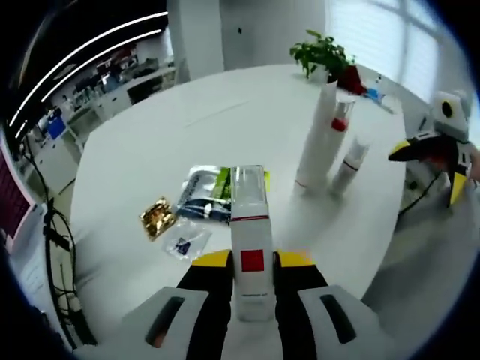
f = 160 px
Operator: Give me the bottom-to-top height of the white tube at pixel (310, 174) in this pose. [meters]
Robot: 0.184
